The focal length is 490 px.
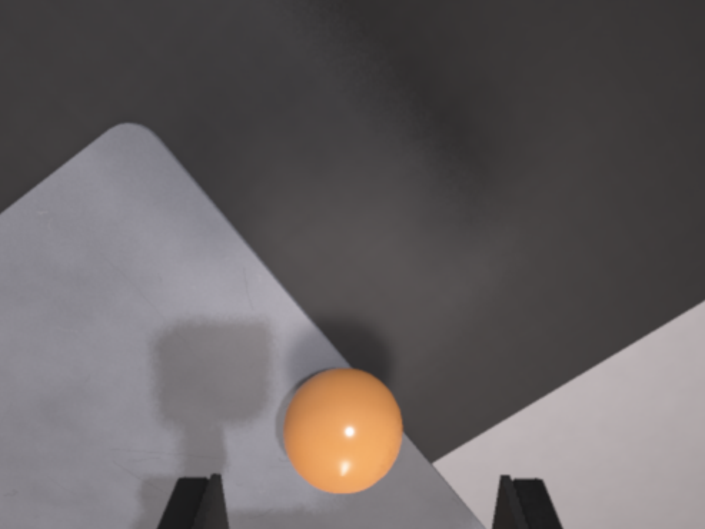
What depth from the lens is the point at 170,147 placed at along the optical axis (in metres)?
0.157

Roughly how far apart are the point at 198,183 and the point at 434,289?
0.089 m

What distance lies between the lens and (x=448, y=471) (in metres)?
1.525

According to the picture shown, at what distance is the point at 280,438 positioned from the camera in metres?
0.210

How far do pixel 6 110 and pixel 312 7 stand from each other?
9.8cm

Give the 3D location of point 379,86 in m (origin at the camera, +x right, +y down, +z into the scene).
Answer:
(0.008, -0.053, 0.148)

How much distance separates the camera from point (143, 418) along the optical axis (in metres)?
0.206

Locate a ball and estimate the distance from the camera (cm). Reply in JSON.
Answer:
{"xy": [342, 431], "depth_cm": 15.8}

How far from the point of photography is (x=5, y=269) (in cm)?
17.5

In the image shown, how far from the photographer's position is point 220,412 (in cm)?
20.4

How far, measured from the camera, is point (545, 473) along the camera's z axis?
1528 millimetres

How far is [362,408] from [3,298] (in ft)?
0.440

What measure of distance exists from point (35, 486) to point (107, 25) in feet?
0.659

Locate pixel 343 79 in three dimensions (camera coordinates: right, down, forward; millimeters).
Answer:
(-2, -55, 147)

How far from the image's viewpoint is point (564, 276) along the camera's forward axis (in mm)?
176
